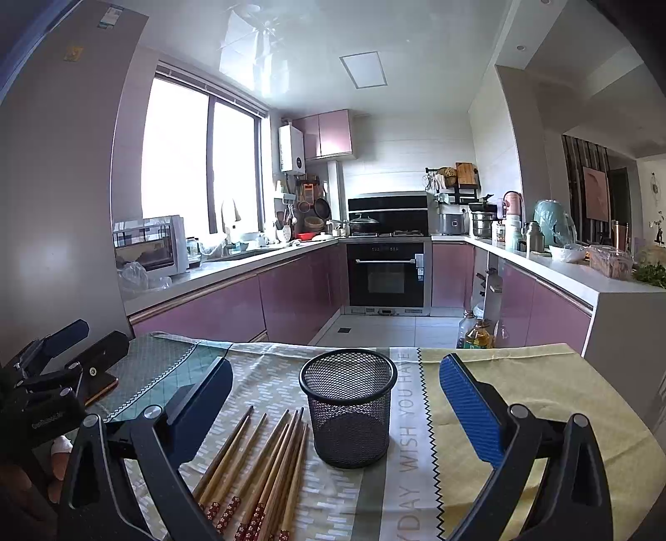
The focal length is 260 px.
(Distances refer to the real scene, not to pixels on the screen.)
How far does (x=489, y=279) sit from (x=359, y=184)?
186.0 cm

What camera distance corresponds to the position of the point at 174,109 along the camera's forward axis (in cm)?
117.2

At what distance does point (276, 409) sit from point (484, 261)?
5.885ft

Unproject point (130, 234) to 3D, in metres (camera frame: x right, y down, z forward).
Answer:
(-0.737, -0.195, 0.690)

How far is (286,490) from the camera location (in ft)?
0.587

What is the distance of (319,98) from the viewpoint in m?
2.062

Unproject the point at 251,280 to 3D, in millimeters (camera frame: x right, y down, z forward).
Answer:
(-398, -35, 1176)

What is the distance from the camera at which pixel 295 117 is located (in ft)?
8.136

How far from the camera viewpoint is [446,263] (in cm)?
220.6

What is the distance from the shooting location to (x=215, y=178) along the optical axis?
1.733m

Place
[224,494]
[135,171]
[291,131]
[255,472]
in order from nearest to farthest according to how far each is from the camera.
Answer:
[224,494] → [255,472] → [135,171] → [291,131]

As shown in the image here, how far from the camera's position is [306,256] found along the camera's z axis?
1810 millimetres

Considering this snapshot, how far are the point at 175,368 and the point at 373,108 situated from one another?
9.720ft

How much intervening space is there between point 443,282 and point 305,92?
226.4cm

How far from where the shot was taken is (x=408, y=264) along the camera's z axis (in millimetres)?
2322

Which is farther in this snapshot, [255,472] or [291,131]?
[291,131]

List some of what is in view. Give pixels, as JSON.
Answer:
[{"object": "upright black mesh cup", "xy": [349, 406]}]

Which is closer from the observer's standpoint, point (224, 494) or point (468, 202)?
point (224, 494)
